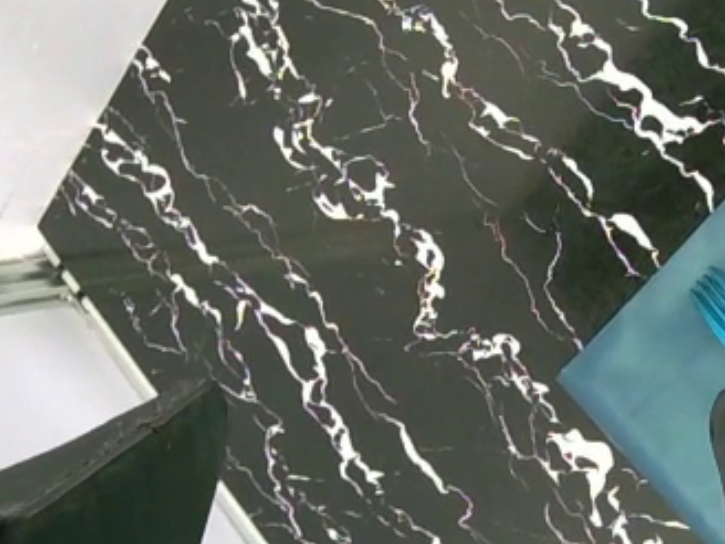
What is the depth value of the spot at column 96, row 266? Measure in inches. Format: JSON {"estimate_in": 27.0}
How far do you reckon the spot at column 146, row 525 is from the spot at column 332, row 299? Measure in inches. Format: JSON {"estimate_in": 17.4}
How far away from the viewer does the spot at column 681, row 396 sit? Measure in inches. Format: JSON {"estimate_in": 17.1}
How far from the camera would you say the spot at column 474, row 34 is? Measure in inches. Format: JSON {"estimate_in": 19.1}
